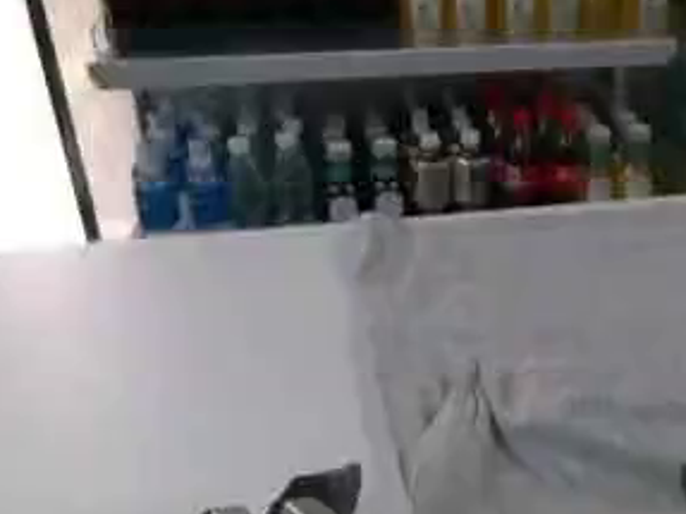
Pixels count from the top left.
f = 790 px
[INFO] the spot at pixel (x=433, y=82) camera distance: 1.42 m
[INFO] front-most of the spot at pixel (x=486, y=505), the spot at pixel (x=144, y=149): the spot at pixel (x=486, y=505)
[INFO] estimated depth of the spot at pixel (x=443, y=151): 1.29 m
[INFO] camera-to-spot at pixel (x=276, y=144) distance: 1.31 m
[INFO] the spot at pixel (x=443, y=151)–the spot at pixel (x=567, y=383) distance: 0.97 m
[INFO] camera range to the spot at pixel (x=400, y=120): 1.37 m
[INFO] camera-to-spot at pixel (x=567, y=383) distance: 0.34 m
